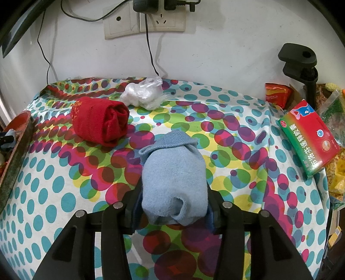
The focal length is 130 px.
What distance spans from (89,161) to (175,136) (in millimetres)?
112

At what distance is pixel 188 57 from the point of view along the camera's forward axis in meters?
0.217

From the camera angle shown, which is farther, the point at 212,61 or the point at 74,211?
the point at 212,61

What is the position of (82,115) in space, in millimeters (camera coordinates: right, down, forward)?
(-112, -38, 135)

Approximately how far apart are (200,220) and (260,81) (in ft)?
0.947

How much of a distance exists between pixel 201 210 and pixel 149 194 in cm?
3.4

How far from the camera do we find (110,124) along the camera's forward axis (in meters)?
0.129

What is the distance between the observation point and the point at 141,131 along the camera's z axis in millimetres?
173

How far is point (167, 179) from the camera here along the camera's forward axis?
0.269 ft

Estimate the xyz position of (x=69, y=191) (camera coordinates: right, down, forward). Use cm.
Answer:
(-12.1, 5.3, 11.5)

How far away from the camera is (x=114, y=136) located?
139mm

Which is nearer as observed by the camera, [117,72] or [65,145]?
[65,145]

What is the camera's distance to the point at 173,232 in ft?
0.322

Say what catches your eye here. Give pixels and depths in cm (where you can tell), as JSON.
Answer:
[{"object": "crumpled clear plastic bag", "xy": [142, 93]}, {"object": "dotted tablecloth", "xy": [54, 185]}, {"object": "rolled light blue sock", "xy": [173, 180], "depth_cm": 8.1}, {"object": "rolled red sock", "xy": [100, 120], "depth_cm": 12.7}, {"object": "black clamp stand", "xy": [302, 64]}]

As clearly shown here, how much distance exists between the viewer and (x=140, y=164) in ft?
0.466

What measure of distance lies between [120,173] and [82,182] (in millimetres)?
51

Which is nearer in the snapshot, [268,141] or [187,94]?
[268,141]

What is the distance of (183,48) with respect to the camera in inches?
8.00
